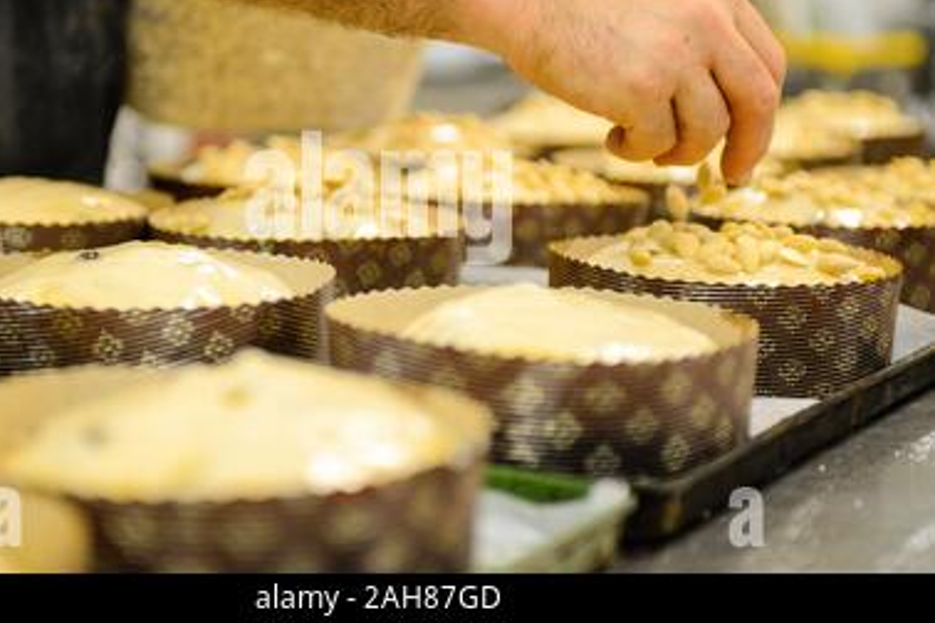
Prompt: What would the unbaked panettone dough @ [236, 436] measure tip to tip? Tell me briefly.
Response: Measured along its longest side, the unbaked panettone dough @ [236, 436] is about 5.7in.

Prompt: What's the depth of the patterned paper liner @ [246, 522] in this frame? Tell me briefly.
Response: The distance from the camera to the patterned paper liner @ [246, 522] is 31.4in.

Prompt: How far is the unbaked panettone dough @ [236, 436] from me, looking through this camera? Tell me briefly.
Response: Along the camera's viewing axis, the unbaked panettone dough @ [236, 436] is 32.2in out.

